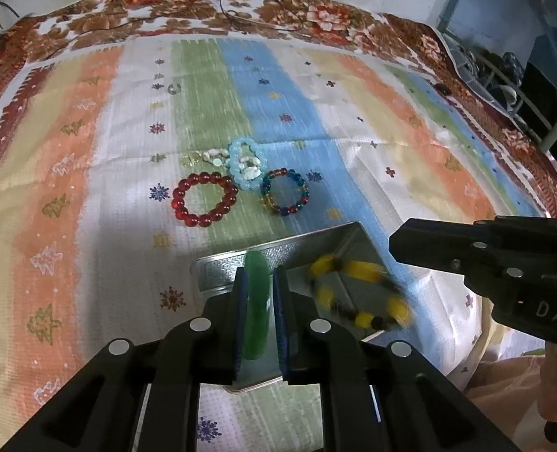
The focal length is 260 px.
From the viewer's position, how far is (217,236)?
0.259 meters

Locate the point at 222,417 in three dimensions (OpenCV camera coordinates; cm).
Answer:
(-4.1, 15.4, 16.7)

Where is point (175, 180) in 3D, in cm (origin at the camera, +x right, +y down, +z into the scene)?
(-11.6, -5.1, 27.9)

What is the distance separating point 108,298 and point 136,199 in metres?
0.113

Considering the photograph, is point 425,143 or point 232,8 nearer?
point 425,143

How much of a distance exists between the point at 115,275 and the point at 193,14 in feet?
2.617

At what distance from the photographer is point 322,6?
2.342 ft

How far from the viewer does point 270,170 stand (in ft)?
1.045

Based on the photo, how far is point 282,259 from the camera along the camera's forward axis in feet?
0.725

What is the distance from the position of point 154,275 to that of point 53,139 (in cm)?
27.1

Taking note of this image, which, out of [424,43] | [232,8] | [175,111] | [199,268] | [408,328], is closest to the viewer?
[199,268]

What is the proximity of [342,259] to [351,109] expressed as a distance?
0.331m

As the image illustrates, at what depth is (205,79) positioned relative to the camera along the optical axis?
1.323ft

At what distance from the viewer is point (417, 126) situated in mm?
495

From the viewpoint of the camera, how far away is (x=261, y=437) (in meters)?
0.165

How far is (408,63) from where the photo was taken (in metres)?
0.801

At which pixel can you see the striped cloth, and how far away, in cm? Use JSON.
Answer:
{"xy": [41, 186], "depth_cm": 22.3}

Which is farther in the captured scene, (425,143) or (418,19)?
(418,19)
